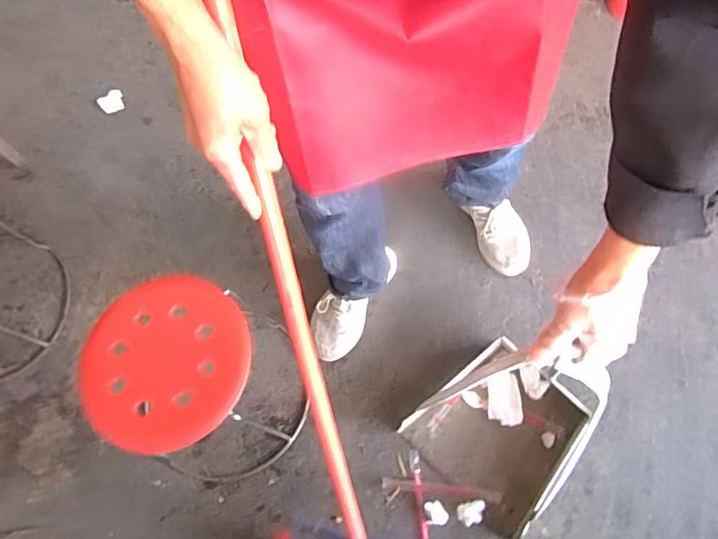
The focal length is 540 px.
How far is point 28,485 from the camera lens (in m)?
1.098

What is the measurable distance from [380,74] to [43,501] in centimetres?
103.2

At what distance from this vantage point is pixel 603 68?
1220 mm

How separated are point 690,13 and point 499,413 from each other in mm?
852

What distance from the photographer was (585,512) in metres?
0.922

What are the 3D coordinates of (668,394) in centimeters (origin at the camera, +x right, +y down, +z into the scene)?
(57.4, 23.2, 97.2)

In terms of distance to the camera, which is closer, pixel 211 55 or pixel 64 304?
pixel 211 55

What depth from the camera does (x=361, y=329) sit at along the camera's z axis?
43.00 inches

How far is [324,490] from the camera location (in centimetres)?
101.7

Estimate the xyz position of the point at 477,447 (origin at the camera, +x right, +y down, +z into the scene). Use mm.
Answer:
(224, 334, 1001)

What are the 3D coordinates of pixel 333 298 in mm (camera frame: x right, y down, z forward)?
(-49, 58, 1073)

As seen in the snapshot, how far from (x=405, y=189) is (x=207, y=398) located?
61.2 centimetres

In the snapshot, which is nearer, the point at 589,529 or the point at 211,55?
the point at 211,55

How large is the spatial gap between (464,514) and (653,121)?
81.5 cm

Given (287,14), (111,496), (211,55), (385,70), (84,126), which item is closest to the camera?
(211,55)

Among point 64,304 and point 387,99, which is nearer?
point 387,99

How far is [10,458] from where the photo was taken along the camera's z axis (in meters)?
1.123

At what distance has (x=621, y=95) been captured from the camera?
0.359 metres

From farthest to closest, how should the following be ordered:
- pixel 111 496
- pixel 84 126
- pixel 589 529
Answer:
pixel 84 126 > pixel 111 496 > pixel 589 529

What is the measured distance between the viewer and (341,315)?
3.505 ft

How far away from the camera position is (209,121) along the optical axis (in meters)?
0.466

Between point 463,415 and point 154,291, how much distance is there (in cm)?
59.8

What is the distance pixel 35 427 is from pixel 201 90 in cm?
99.7
